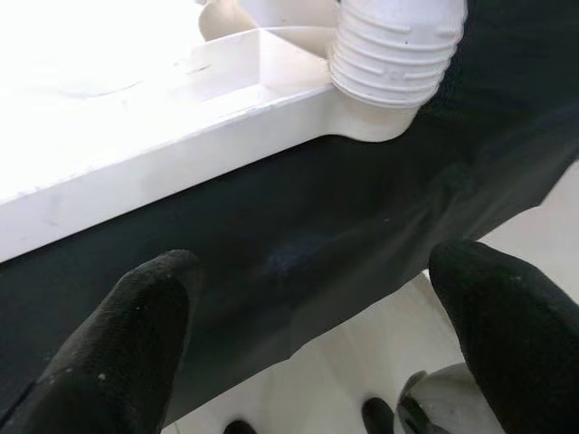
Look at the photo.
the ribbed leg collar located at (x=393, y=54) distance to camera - 16.0 cm.
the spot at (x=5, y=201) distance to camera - 13.6 cm.
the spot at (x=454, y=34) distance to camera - 16.1 cm.
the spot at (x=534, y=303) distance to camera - 6.7 cm.
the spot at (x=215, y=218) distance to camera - 18.5 cm.
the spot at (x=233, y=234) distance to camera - 18.2 cm.
